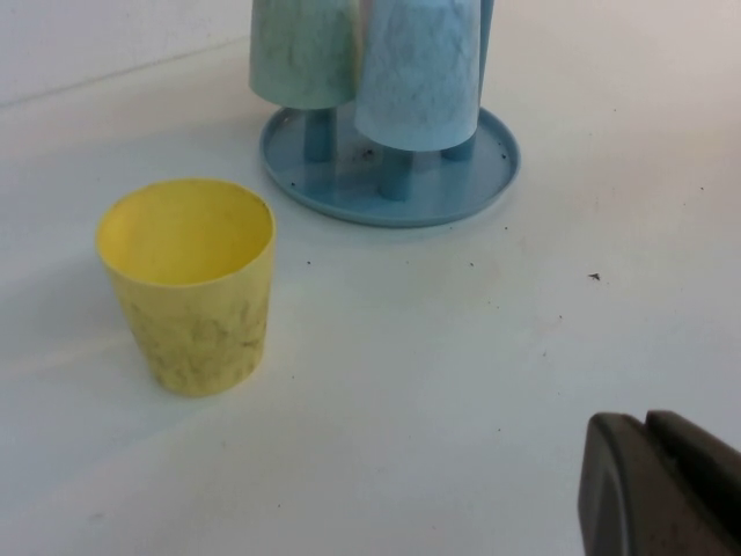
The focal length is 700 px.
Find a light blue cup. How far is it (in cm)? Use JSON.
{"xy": [418, 93], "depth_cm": 39.5}
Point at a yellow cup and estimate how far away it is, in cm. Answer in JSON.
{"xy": [183, 243], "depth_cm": 33.8}
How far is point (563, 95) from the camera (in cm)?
58.7
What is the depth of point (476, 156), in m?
0.513
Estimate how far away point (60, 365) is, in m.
0.350
